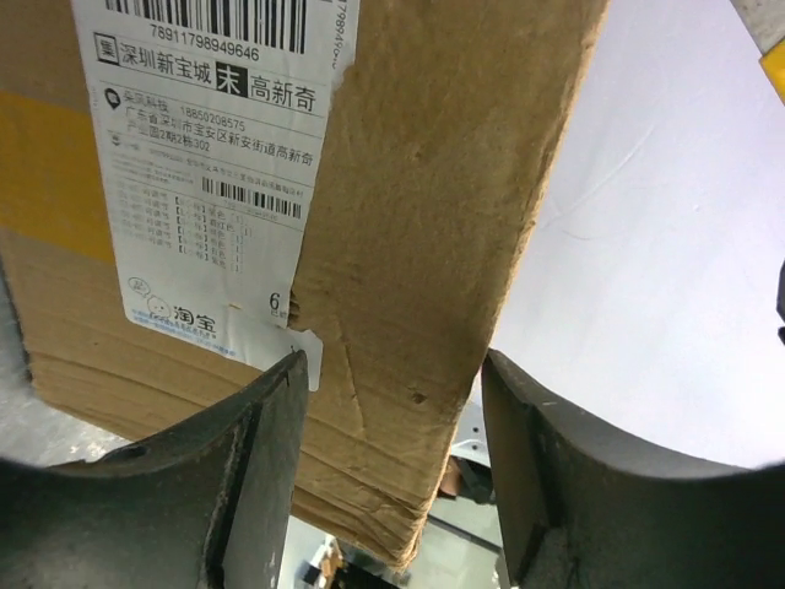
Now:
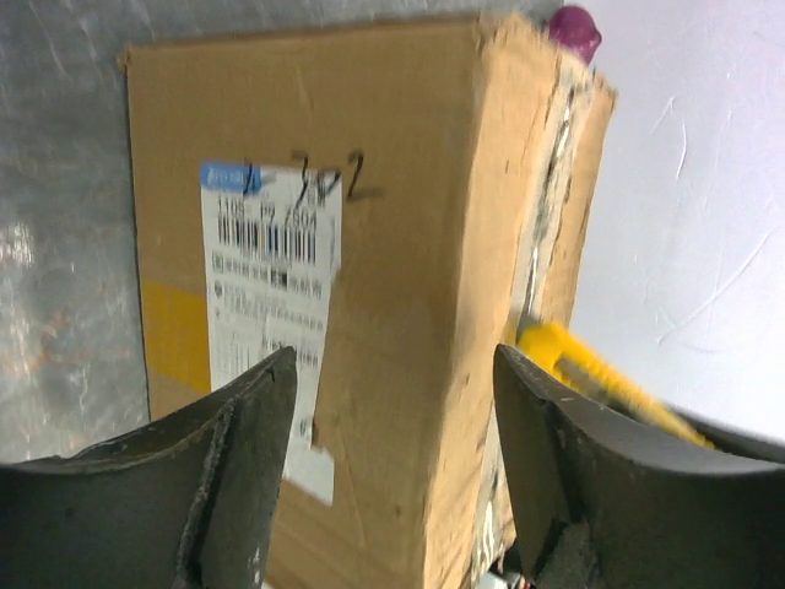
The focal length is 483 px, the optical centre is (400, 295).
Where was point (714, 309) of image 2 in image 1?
[596, 198]
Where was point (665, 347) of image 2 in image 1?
[547, 233]
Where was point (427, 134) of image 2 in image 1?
out of view
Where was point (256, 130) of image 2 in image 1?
out of view
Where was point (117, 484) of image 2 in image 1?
on the gripper
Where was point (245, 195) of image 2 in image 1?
out of view
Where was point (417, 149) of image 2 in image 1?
out of view
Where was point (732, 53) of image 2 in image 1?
out of view
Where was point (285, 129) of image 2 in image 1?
out of view
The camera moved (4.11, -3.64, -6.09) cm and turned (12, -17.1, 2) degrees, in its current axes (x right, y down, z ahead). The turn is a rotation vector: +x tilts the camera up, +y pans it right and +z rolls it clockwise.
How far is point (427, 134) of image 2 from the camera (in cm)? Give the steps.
Match in image 1: out of view, so can't triangulate
Depth ≈ 12.8 cm
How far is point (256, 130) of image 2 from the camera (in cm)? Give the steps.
Match in image 1: out of view, so can't triangulate
Depth ≈ 16.5 cm
